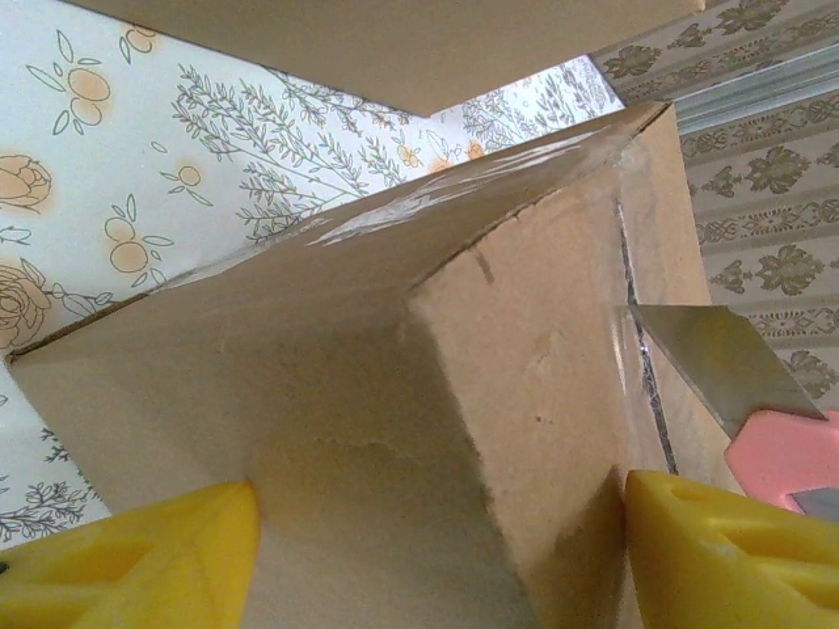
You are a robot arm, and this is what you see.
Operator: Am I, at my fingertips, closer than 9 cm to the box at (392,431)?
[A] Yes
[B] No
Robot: [A] Yes
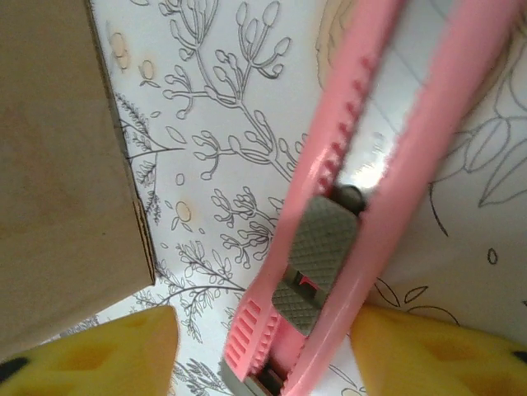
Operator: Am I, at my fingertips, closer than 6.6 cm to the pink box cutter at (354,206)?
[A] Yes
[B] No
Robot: [A] Yes
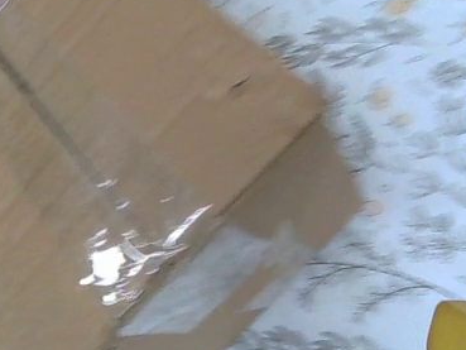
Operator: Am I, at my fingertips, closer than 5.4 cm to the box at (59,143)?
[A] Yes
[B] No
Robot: [B] No
